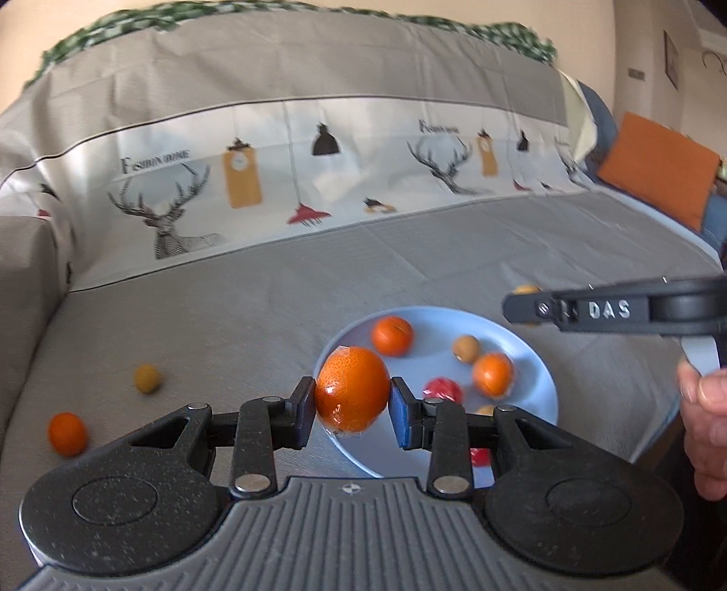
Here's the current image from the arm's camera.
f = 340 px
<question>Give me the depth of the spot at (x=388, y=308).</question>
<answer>Around 383 millimeters.</answer>
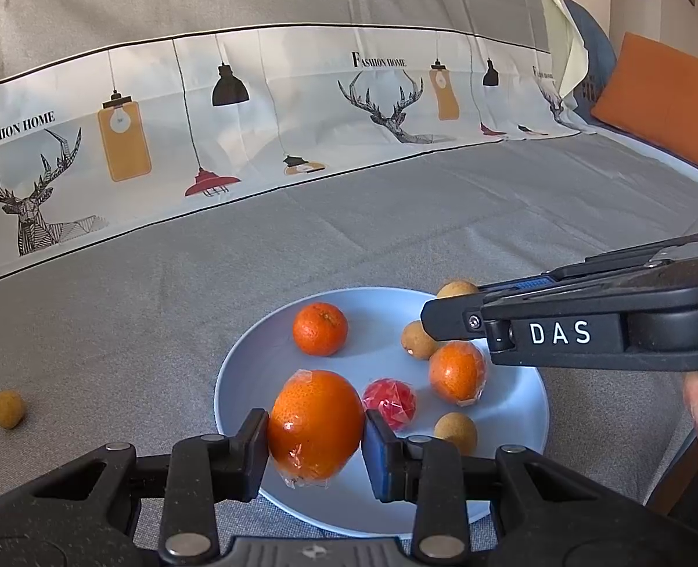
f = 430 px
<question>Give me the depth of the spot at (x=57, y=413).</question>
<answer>Around 241 millimeters.</answer>
